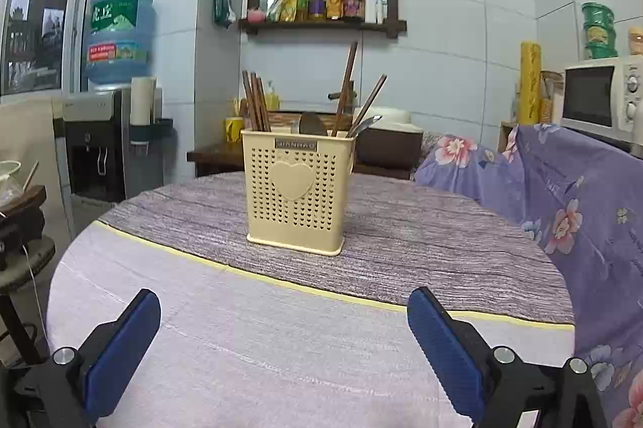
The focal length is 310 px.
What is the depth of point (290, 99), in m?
1.414
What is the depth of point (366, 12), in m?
1.114
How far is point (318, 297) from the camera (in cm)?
31.8
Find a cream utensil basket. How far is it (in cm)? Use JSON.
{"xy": [298, 176], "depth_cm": 38.2}
